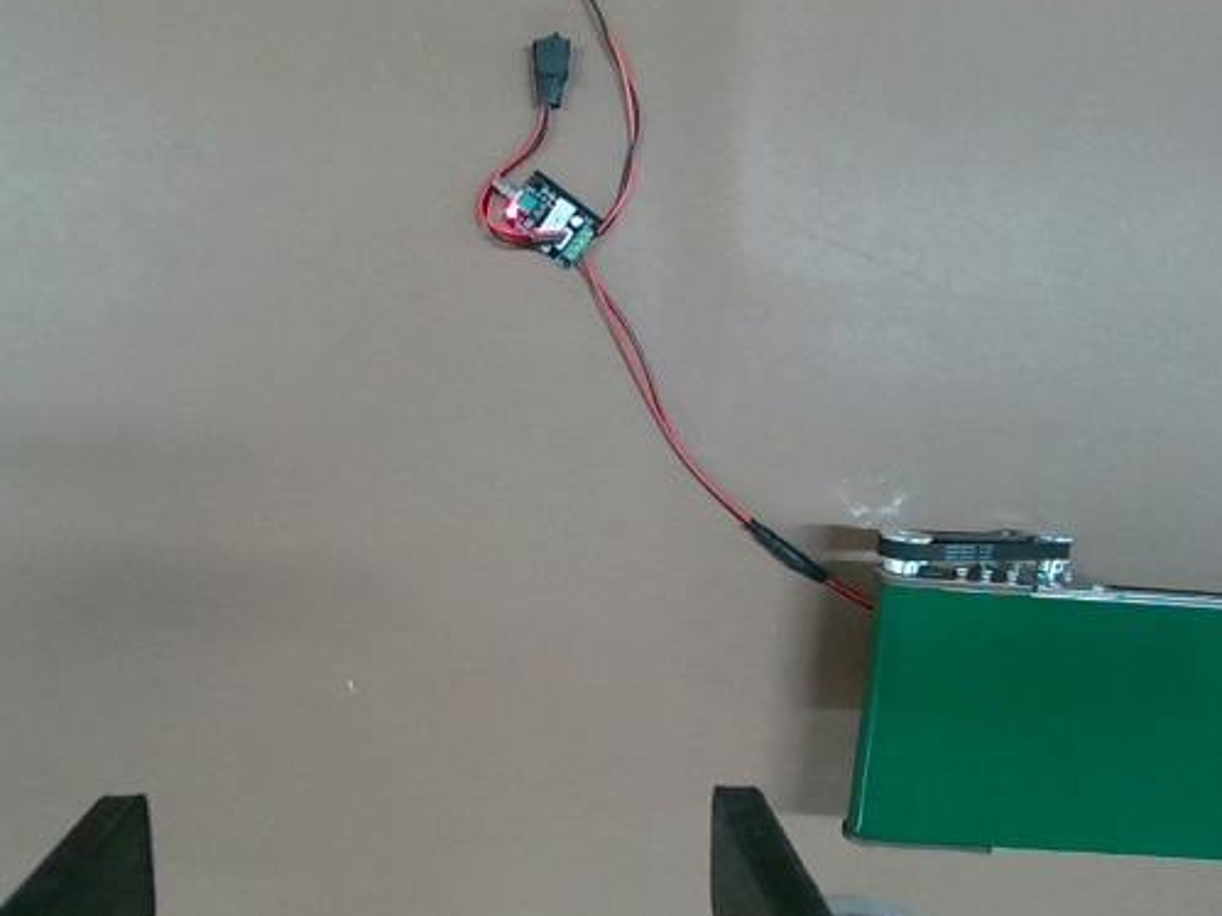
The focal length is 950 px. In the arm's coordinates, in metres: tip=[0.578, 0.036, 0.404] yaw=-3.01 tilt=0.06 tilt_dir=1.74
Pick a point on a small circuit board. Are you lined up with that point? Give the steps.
Small circuit board: at (542, 209)
Where the gripper would land: (479, 458)
Error right in the picture: about 0.040 m
Error up in the picture: about 0.145 m
Picture right, in the arm's axes = (cos(yaw), sin(yaw)) = (cos(-3.01), sin(-3.01)) = (-0.991, -0.131)
Picture up, in the arm's axes = (-sin(yaw), cos(yaw)) = (0.131, -0.991)
Move = error right * picture right + error up * picture up = 0.040 * (-0.991, -0.131) + 0.145 * (0.131, -0.991) = (-0.021, -0.149) m
Target = tip + move = (0.578, 0.036) + (-0.021, -0.149) = (0.557, -0.113) m
Distance to move = sqrt((-0.021)^2 + (-0.149)^2) = 0.150 m
Lined up (within 0.02 m)? 0.150 >= 0.02, so no
